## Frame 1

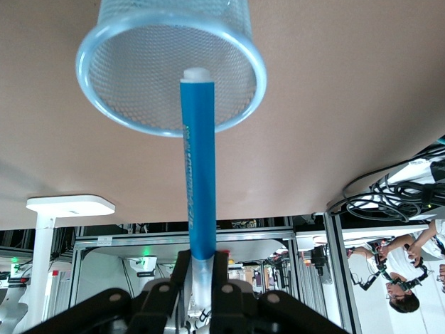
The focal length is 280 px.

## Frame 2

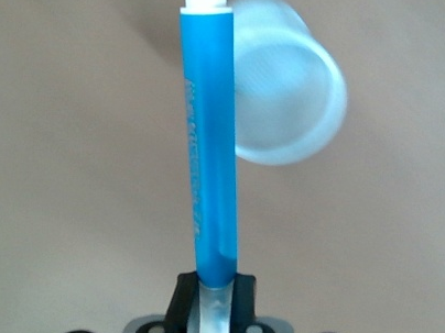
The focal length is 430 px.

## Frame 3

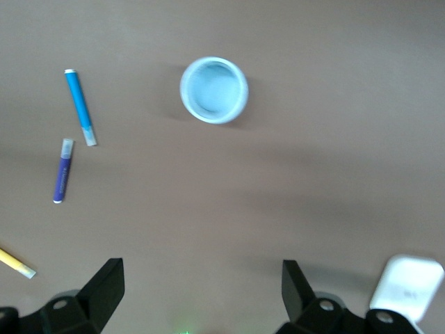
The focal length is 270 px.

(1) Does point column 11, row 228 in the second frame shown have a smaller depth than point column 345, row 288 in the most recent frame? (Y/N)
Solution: Y
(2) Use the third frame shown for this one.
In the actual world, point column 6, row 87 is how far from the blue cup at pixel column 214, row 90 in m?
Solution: 0.358 metres
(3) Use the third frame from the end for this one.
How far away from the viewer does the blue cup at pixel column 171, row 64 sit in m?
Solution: 0.186 metres
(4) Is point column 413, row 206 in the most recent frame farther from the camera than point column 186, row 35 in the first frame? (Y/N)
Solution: Y
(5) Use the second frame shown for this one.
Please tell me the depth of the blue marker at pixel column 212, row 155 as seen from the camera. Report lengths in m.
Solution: 0.128 metres
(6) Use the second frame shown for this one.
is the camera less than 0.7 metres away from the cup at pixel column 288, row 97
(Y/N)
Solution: Y
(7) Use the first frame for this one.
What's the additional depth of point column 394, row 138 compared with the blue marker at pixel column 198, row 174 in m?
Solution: 0.296 metres
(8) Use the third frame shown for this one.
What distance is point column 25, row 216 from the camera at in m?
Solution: 0.534 metres
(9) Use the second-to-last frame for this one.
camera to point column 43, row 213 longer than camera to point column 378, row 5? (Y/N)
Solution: Y
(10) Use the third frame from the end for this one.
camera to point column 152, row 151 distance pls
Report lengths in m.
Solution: 0.411 metres
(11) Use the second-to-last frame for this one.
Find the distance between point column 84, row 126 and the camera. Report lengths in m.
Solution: 0.379 metres
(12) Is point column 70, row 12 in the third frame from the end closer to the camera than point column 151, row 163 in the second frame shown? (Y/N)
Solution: Y
